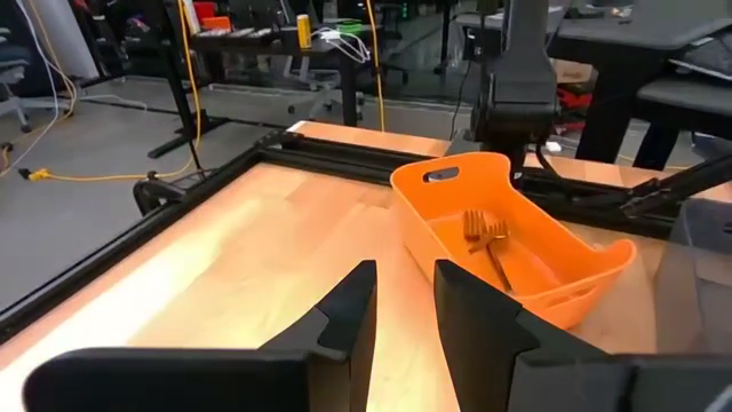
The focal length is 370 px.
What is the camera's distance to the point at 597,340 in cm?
30.5

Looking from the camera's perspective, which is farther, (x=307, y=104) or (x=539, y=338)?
(x=307, y=104)

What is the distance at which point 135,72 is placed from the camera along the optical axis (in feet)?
13.882

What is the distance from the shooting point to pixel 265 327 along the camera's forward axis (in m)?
0.327

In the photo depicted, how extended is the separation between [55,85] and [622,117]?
469.3cm

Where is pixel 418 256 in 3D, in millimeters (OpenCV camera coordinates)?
(48, 47, 367)

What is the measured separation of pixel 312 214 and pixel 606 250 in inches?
12.44

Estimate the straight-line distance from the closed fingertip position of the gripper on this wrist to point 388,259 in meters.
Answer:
0.289

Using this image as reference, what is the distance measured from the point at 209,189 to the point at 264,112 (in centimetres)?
287.8

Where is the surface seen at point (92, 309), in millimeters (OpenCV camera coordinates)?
(-265, 95, 349)

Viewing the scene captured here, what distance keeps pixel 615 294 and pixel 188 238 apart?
458mm

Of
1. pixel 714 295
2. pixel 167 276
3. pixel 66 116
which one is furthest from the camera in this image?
pixel 66 116

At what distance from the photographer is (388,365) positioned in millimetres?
294

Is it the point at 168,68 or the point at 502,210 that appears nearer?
the point at 502,210

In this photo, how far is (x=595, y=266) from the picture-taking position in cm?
31.3

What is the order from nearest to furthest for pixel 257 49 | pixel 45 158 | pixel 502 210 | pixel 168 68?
pixel 502 210, pixel 257 49, pixel 168 68, pixel 45 158

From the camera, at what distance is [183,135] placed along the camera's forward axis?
112.83 inches

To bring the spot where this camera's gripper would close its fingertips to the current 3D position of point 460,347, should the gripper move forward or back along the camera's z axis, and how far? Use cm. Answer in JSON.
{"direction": "back", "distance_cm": 2.8}

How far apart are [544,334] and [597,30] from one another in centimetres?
80.2

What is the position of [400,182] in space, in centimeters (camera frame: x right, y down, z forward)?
(3.3, -2.9, 39.6)

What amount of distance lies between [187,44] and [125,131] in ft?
4.974

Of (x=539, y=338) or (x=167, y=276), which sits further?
(x=167, y=276)

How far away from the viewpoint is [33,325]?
334 millimetres

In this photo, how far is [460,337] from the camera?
0.268ft

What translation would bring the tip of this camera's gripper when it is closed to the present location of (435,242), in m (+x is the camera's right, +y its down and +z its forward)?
(0.043, 0.007, 0.189)

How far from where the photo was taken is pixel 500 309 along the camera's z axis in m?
0.073

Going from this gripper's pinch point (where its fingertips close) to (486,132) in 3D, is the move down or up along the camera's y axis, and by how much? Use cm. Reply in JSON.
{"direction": "up", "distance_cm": 10.8}
